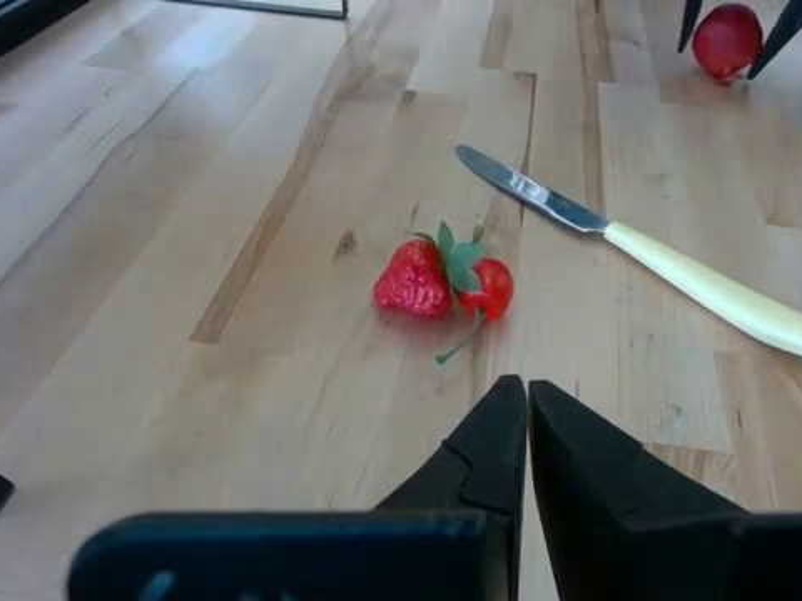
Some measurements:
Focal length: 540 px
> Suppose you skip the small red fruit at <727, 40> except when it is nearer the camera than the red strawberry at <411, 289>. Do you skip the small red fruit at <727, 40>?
yes
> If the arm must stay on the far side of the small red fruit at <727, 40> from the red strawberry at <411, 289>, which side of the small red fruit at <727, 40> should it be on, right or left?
right
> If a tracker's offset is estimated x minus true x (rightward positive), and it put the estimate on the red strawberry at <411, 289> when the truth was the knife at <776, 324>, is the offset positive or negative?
negative
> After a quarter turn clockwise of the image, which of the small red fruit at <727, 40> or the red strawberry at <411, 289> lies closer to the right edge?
the small red fruit
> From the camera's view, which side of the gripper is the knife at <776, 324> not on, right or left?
left
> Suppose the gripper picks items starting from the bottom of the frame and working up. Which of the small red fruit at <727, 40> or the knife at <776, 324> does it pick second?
the small red fruit
